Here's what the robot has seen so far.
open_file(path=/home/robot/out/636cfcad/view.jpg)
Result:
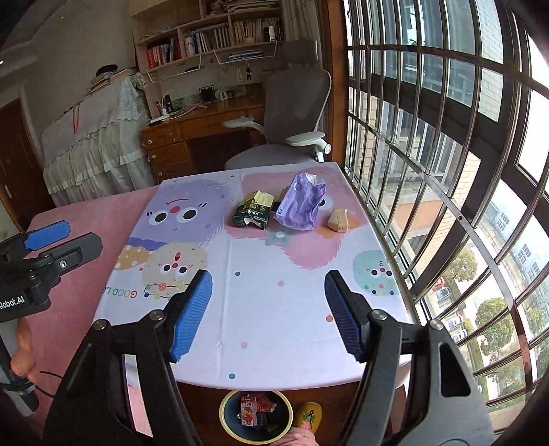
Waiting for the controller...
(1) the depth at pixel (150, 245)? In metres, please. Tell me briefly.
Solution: The camera is 0.521 m from pixel (150, 245).
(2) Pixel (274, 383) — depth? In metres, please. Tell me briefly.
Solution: Roughly 0.257 m from the viewpoint.
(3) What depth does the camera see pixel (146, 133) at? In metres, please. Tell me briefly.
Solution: Approximately 1.453 m.
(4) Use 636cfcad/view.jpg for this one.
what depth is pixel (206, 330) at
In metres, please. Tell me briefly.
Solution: About 0.337 m from the camera.
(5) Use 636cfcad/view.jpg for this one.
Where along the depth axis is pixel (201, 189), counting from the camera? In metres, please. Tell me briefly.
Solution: Estimated at 0.706 m.
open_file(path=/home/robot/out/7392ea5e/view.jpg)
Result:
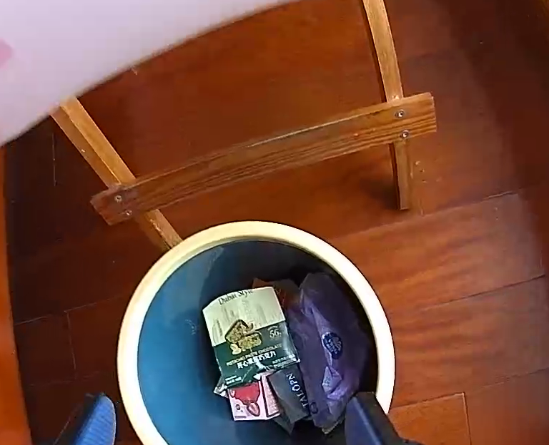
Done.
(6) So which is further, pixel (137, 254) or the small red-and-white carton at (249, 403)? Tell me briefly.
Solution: The farther one is pixel (137, 254).
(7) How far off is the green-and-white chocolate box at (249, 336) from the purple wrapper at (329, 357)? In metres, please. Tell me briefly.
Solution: approx 0.094 m
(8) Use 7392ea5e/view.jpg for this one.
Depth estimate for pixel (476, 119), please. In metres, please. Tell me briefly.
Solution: It's 0.615 m away.
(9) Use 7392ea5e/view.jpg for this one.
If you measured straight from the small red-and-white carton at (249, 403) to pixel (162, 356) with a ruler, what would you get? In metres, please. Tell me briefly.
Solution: They're about 0.134 m apart.
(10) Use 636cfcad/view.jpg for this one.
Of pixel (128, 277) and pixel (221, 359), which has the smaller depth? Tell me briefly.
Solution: Pixel (221, 359) is closer.
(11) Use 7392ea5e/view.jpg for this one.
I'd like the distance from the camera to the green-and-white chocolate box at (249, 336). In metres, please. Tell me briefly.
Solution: Roughly 0.472 m.
